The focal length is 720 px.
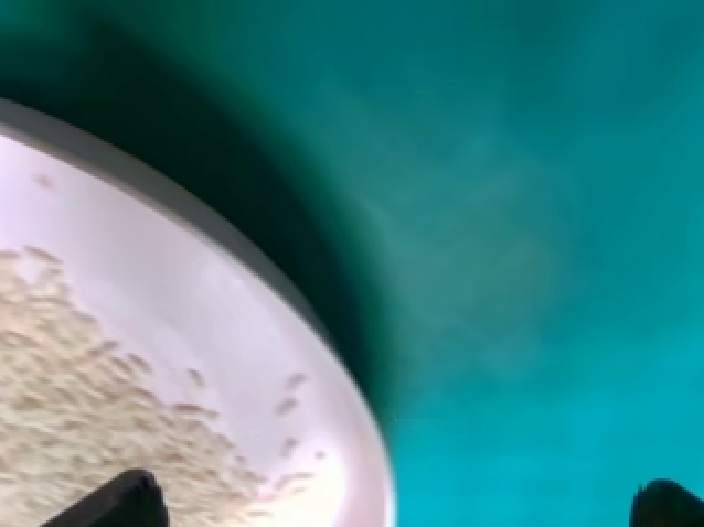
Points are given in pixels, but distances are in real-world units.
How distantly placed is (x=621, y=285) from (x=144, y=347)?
0.308 ft

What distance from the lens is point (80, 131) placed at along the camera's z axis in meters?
0.116

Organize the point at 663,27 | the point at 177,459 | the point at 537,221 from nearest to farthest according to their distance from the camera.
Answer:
the point at 663,27 → the point at 537,221 → the point at 177,459

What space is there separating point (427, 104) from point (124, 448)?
0.099m

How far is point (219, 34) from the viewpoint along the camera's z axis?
0.114 meters

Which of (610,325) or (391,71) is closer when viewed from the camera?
(391,71)

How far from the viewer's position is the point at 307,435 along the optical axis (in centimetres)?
15.4

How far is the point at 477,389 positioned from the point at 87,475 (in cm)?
8.9

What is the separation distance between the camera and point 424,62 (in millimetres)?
114

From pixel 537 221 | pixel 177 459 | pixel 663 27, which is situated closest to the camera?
pixel 663 27

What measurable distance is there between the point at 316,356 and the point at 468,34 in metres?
0.062

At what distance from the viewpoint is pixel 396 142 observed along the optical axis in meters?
0.123

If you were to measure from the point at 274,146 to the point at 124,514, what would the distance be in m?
0.065

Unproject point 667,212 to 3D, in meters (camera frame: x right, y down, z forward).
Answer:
(0.058, -0.009, 0.128)

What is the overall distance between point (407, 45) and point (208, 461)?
0.100 meters

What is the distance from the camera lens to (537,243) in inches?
5.24

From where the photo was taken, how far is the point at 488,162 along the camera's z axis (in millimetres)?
124

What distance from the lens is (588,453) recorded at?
167 mm

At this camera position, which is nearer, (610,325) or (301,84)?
(301,84)

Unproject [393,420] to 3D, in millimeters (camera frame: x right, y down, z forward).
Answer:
(10, 36, 163)

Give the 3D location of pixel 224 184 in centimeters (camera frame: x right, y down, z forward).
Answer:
(-2.2, -1.4, 12.8)

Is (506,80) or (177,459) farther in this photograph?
(177,459)

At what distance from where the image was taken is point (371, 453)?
147mm
